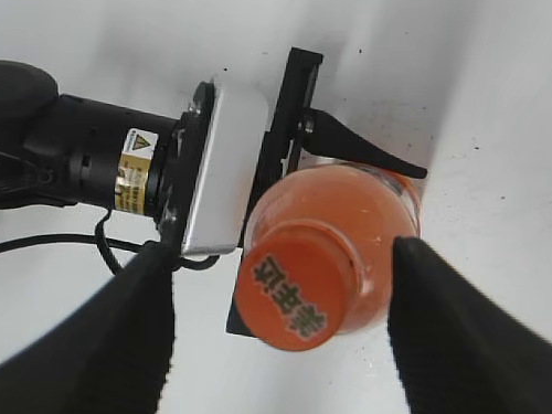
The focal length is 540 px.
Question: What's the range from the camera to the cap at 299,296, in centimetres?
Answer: 13.2 centimetres

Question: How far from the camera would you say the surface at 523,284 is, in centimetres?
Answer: 34.0 centimetres

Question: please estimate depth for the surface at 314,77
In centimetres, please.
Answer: 29.4 centimetres

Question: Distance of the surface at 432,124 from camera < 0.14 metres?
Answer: No

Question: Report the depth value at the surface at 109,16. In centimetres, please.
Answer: 39.9 centimetres

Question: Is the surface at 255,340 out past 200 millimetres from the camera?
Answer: Yes

